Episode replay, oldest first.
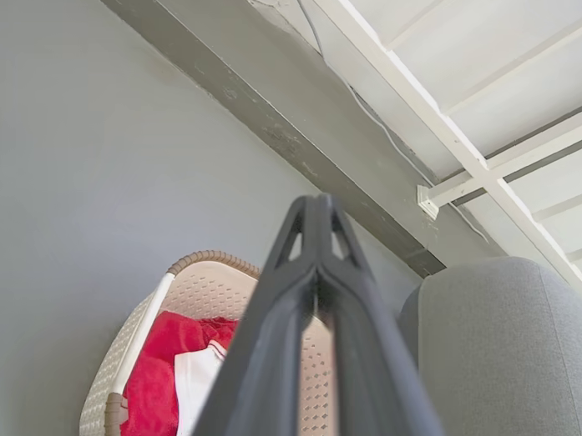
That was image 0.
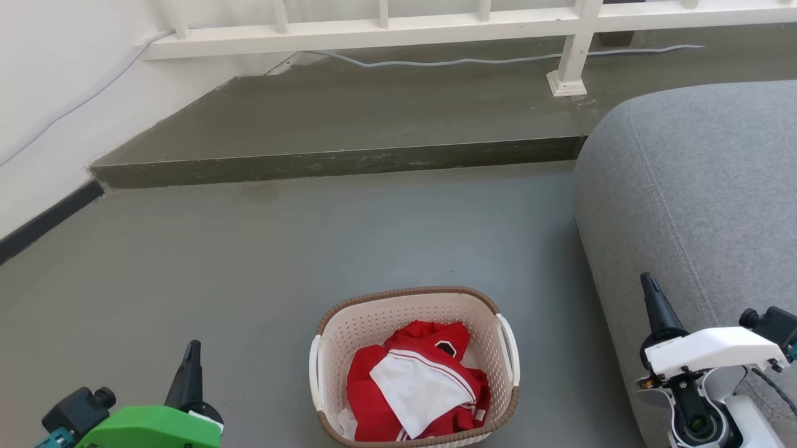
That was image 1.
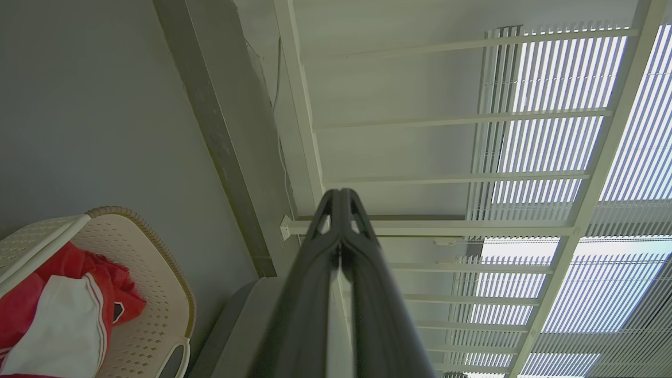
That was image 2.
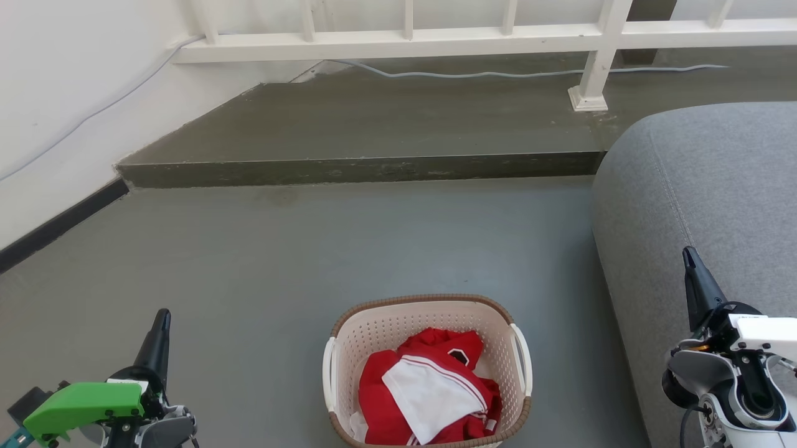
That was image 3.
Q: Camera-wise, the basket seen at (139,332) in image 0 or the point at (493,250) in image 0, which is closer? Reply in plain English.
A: Comparing the basket seen at (139,332) in image 0 with the point at (493,250) in image 0, the nearer to the camera is the basket seen at (139,332) in image 0.
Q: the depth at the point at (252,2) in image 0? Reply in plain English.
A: From the lens, the point at (252,2) in image 0 is about 85.2 cm away.
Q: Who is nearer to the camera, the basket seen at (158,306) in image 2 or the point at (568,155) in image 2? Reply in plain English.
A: Of the basket seen at (158,306) in image 2 and the point at (568,155) in image 2, the shallower in depth is the basket seen at (158,306) in image 2.
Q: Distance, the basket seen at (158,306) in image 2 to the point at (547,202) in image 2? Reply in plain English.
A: The actual distance between the basket seen at (158,306) in image 2 and the point at (547,202) in image 2 is close to 110.9 cm.
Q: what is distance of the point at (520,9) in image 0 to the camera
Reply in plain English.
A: The point at (520,9) in image 0 has a depth from the camera of 79.3 cm.
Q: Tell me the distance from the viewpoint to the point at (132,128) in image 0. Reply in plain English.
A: In camera coordinates, the point at (132,128) in image 0 has a depth of 59.9 cm.
